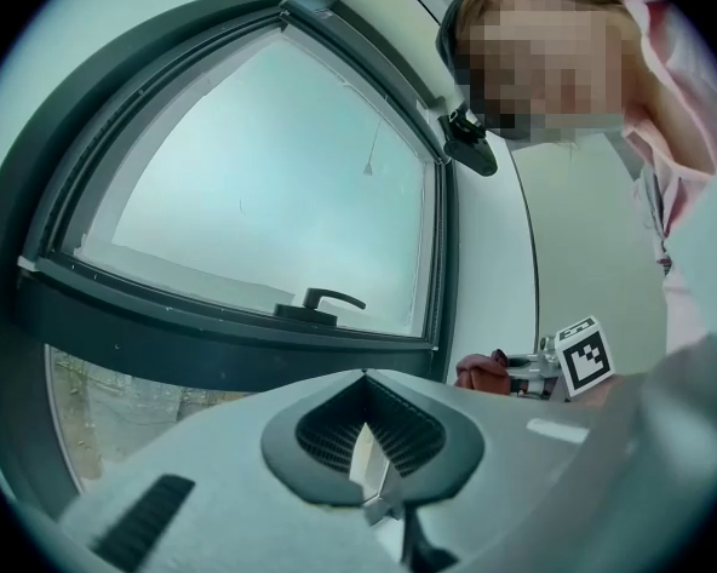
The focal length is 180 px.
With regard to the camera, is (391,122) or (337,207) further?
(391,122)

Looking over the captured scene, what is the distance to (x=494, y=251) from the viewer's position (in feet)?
1.73

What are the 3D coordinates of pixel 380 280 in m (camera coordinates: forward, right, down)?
(0.489, 0.060, -0.016)

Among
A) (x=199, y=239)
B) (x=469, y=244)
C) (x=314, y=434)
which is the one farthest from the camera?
(x=469, y=244)

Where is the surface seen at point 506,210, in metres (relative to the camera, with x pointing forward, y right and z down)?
(0.513, 0.524, -0.269)

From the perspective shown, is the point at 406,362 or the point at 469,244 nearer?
the point at 406,362

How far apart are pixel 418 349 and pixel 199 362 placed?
0.48 m

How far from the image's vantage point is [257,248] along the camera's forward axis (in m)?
0.28

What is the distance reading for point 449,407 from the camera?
0.210ft

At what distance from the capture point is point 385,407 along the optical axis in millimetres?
88

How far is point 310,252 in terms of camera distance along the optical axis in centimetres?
34.9

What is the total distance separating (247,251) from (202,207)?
0.10m

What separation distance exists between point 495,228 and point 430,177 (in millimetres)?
336

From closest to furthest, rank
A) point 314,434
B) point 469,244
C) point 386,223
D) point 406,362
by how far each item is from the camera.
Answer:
point 314,434 → point 406,362 → point 386,223 → point 469,244

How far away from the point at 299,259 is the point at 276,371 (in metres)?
0.20

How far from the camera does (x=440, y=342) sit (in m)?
0.54

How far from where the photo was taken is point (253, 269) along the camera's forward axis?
0.28 meters

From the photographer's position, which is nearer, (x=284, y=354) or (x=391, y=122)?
(x=284, y=354)

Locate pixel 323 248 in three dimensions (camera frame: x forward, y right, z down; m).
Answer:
(0.369, -0.071, -0.077)

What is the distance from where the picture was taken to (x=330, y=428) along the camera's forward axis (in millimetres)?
75

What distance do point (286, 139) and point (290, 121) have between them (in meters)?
0.06

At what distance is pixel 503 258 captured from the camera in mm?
503

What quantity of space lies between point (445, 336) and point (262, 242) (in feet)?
1.81
